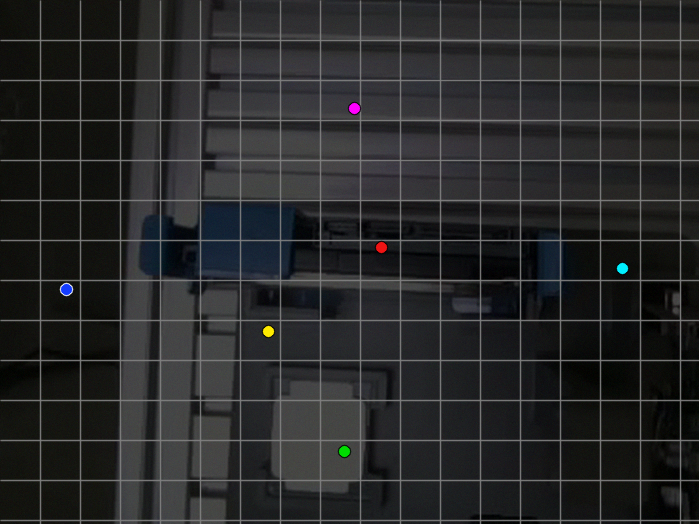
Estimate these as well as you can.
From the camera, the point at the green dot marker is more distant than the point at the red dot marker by 0.135 m.
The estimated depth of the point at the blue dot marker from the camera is 1.282 m.
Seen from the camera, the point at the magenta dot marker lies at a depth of 0.368 m.
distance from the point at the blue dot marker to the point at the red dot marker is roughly 1.172 m
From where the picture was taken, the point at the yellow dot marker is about 0.364 m away.
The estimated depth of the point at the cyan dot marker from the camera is 0.342 m.
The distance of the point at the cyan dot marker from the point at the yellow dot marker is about 0.172 m.
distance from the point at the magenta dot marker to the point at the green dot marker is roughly 0.164 m
